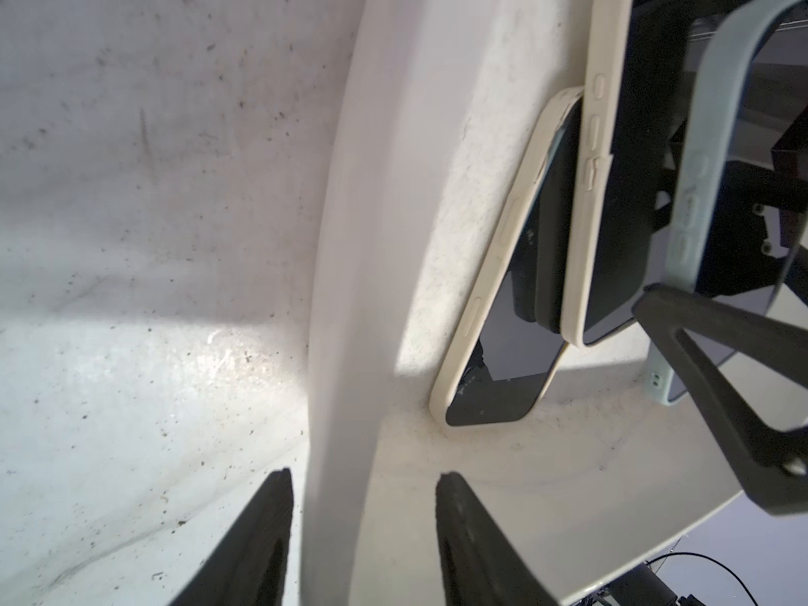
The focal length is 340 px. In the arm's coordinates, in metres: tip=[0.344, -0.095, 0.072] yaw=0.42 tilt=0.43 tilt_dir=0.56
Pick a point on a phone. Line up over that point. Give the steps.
Phone: pixel (503, 356)
Going straight down, the gripper lands at: (313, 376)
Error right in the picture ≈ 0.101 m
Error up in the picture ≈ -0.014 m (as if seen from straight overhead; perspective puts the point's pixel above the landing spot)
Picture right, in the arm's axes = (cos(yaw), sin(yaw)) = (cos(0.42), sin(0.42)) = (0.913, 0.408)
Picture up, in the arm's axes = (-sin(yaw), cos(yaw)) = (-0.408, 0.913)
Move = error right × picture right + error up × picture up = 0.101 × (0.913, 0.408) + (-0.014) × (-0.408, 0.913) = (0.098, 0.028) m
New position = tip + move = (0.344, -0.095) + (0.098, 0.028) = (0.442, -0.067) m
Distance to move = √(0.098² + 0.028²) = 0.102 m
Lined up before the move (within 0.02 m)? 0.102 ≥ 0.02, so no
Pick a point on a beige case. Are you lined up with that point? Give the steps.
Beige case: pixel (554, 114)
Going straight down, the gripper lands at: (313, 376)
Error right in the picture ≈ 0.101 m
Error up in the picture ≈ 0.093 m
Picture right, in the arm's axes = (cos(yaw), sin(yaw)) = (cos(0.42), sin(0.42)) = (0.913, 0.408)
Picture up, in the arm's axes = (-sin(yaw), cos(yaw)) = (-0.408, 0.913)
Move = error right × picture right + error up × picture up = 0.101 × (0.913, 0.408) + 0.093 × (-0.408, 0.913) = (0.054, 0.126) m
New position = tip + move = (0.344, -0.095) + (0.054, 0.126) = (0.398, 0.031) m
Distance to move = √(0.054² + 0.126²) = 0.137 m
Lined up (within 0.02 m)? 0.137 ≥ 0.02, so no
